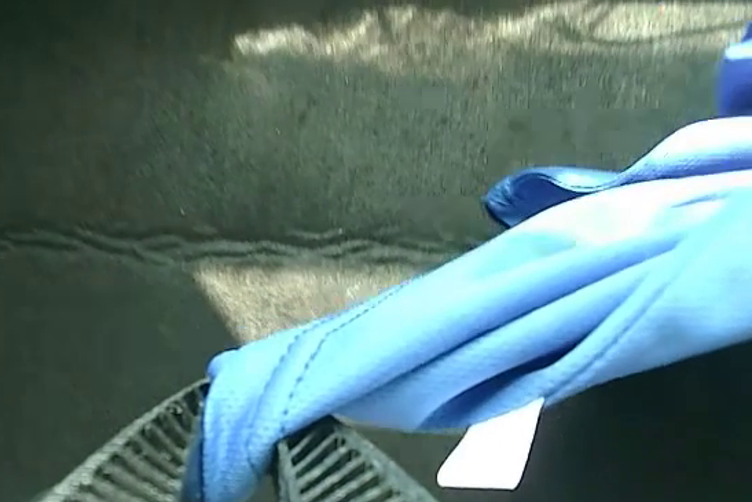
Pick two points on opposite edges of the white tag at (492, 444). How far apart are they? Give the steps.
Real size ≈ 2.7 cm
Endpoints: (463, 435), (528, 455)
Size in the image = √((528 - 463)² + (455 - 435)²) = 68 px
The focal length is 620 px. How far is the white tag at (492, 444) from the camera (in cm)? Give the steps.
Distance from the camera = focal length · real size / size in the image = 620 · 2.7 / 68 = 24.6 cm
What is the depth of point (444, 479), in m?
0.261
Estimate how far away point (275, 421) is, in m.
0.114
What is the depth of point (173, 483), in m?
0.098
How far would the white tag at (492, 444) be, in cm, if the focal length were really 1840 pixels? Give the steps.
Distance from the camera = focal length · real size / size in the image = 1840 · 2.7 / 68 = 73.1 cm
